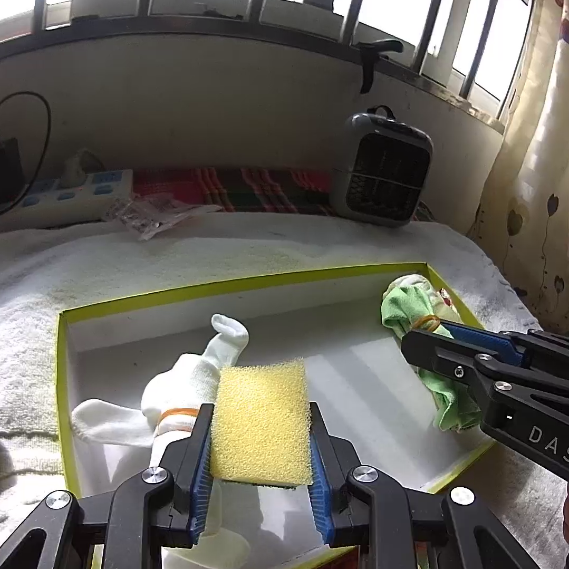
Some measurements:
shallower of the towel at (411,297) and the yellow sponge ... the yellow sponge
